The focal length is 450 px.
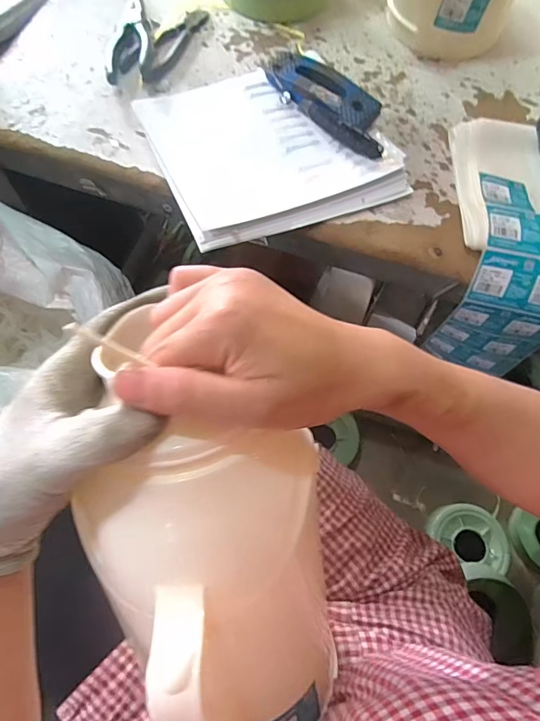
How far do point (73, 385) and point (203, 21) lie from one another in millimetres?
569

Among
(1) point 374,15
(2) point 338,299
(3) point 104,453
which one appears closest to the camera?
(3) point 104,453

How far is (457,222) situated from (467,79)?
242mm

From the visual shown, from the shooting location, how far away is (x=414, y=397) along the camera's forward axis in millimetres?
240

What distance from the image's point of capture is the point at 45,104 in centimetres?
50.9

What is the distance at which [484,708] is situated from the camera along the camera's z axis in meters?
0.23

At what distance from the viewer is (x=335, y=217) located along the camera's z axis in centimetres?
47.0

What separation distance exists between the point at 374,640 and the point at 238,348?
352 millimetres

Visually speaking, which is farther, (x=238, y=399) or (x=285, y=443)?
(x=285, y=443)

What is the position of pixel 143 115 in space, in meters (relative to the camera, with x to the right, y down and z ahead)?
(-0.139, -0.267, 0.491)

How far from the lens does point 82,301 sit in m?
0.54

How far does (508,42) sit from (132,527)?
0.73 meters

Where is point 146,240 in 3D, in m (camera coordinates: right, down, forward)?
(-0.299, -0.291, 1.086)

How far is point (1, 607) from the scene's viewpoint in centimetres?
23.3

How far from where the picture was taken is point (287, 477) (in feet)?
0.79

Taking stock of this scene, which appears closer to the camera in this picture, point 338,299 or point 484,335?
point 484,335

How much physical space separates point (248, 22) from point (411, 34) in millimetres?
211

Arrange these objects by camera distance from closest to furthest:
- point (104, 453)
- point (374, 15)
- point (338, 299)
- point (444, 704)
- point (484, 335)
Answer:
point (104, 453) < point (444, 704) < point (484, 335) < point (374, 15) < point (338, 299)

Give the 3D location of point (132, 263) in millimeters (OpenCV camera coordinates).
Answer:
(-330, -232, 1082)

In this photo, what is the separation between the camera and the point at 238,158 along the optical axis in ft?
1.59

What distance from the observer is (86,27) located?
0.56 metres

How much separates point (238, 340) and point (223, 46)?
0.54m

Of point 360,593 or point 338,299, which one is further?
point 338,299
